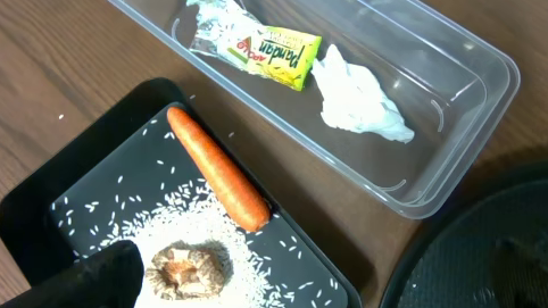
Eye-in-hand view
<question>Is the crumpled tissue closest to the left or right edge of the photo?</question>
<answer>right</answer>
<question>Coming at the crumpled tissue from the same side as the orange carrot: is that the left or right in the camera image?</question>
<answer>left</answer>
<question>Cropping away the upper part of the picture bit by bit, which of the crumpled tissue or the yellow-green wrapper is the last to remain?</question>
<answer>the crumpled tissue</answer>
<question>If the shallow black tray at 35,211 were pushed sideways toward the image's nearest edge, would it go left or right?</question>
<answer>left</answer>
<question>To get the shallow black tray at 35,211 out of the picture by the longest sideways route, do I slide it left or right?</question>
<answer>right</answer>
